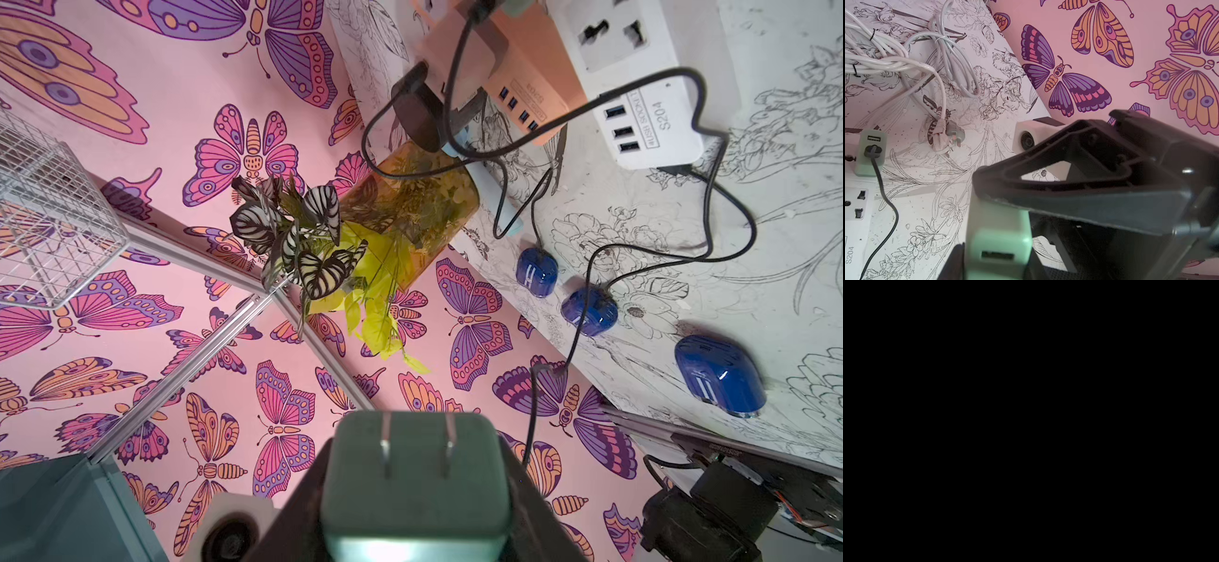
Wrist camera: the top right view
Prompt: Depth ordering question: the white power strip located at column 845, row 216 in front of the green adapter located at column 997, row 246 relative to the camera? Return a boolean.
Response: false

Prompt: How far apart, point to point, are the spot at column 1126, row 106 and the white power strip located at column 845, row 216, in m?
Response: 0.615 meters

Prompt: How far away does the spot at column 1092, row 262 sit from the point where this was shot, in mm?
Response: 120 millimeters

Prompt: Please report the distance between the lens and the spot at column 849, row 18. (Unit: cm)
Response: 27.3 centimeters

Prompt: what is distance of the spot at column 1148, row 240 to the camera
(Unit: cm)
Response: 9.6 centimeters

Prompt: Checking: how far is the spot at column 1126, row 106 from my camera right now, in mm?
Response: 574 millimeters

